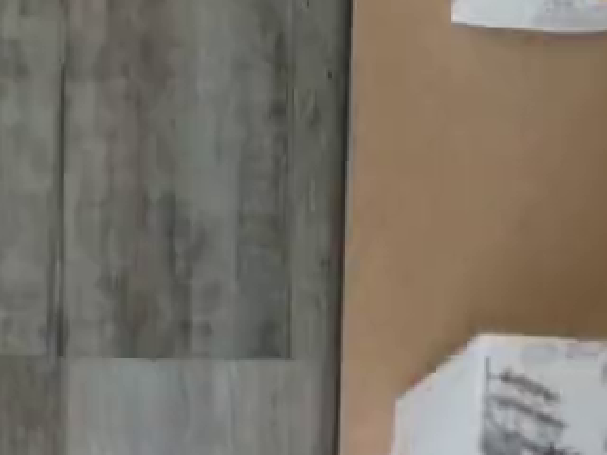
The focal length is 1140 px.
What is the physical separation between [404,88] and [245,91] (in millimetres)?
94

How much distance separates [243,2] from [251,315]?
121 mm

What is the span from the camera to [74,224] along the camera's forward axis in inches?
17.00

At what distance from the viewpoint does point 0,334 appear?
422 millimetres

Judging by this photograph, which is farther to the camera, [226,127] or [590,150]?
[226,127]

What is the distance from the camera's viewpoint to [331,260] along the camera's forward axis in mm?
430

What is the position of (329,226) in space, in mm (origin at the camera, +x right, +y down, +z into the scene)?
(10, 0, 433)

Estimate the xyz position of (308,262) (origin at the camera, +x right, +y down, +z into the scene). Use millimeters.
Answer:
(2, 13, 429)

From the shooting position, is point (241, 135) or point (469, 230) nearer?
point (469, 230)

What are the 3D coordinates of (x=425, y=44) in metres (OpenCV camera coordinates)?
(0.039, -0.058, 0.370)

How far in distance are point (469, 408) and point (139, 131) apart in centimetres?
28.7

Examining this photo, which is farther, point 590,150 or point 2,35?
point 2,35

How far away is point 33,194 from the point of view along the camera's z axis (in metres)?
0.434

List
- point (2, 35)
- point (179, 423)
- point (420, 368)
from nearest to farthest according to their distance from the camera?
1. point (420, 368)
2. point (179, 423)
3. point (2, 35)

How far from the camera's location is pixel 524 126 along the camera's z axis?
1.193ft

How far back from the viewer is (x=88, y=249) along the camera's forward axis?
0.430 m

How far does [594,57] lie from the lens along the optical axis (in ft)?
1.207

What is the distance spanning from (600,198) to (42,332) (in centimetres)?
20.5

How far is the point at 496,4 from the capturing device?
0.350m

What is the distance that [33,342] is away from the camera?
42.2 cm

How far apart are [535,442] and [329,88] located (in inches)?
11.58

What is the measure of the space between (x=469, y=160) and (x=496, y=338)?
19.7 centimetres

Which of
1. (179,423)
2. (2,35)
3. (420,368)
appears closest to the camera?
(420,368)
